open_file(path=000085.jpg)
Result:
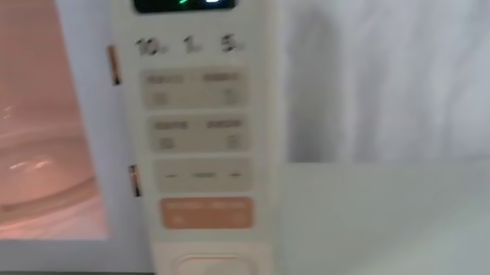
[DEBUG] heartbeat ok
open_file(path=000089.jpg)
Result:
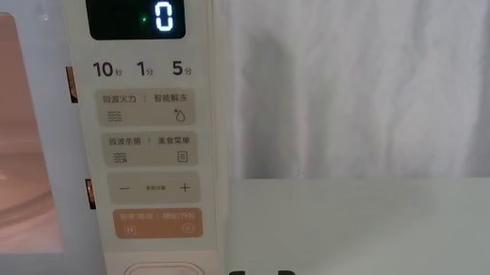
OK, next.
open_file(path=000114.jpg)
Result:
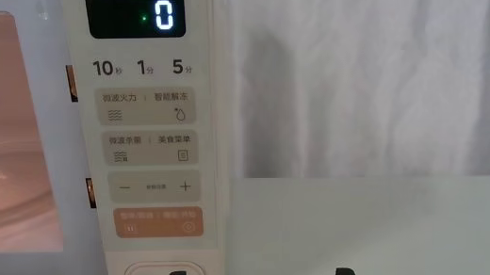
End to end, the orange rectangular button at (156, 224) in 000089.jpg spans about 0.059 m.
